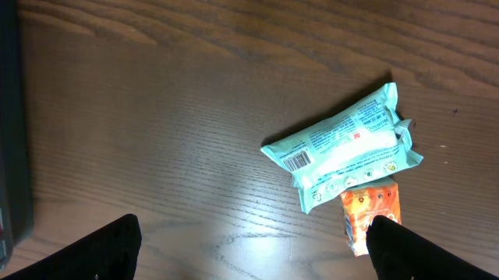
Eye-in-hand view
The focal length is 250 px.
Q1. So is the green packet left of the fingers, or right of them?
A1. right

Q2. Give the along-axis distance from the fingertip plane to the green packet.
A2. 13.1 cm

